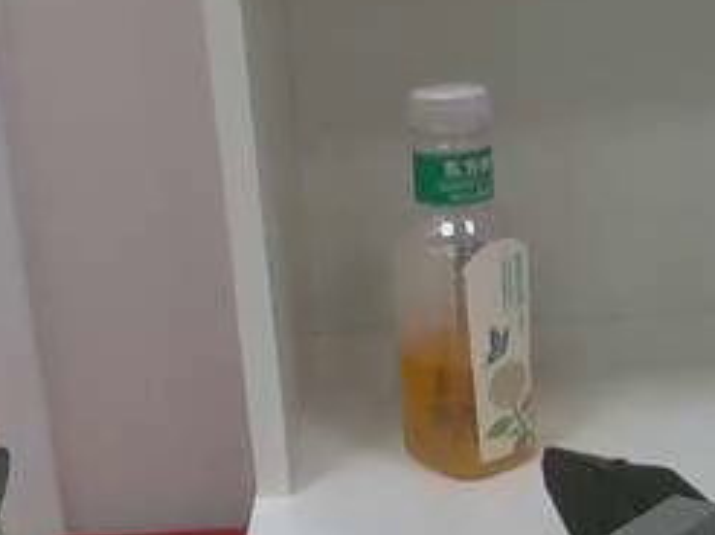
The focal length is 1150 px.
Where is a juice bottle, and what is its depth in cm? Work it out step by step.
Position in the image: (463, 286)
Opposite edges: (452, 85), (472, 477)
Apparent size = sqrt((472 - 452)^2 + (477 - 85)^2) = 393 px
True size: about 20.4 cm
Distance = focal length * true size / apparent size = 1150 * 20.4 / 393 = 59.7 cm
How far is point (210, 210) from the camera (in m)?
0.828
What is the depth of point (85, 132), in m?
0.826
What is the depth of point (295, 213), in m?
0.753
